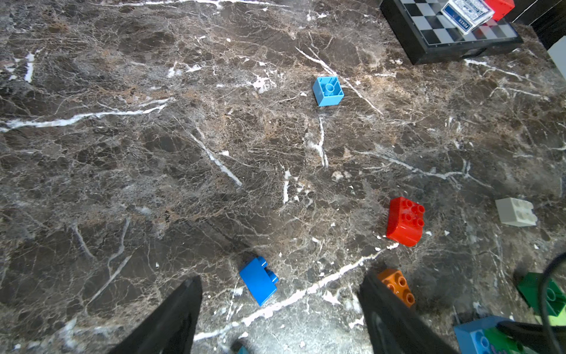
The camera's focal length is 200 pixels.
The arm's lateral step to align the jaws with the small light blue square brick near 328,90 is seven centimetres to the right.
To grasp the dark blue brick near 258,281, the jaws have to slide left.
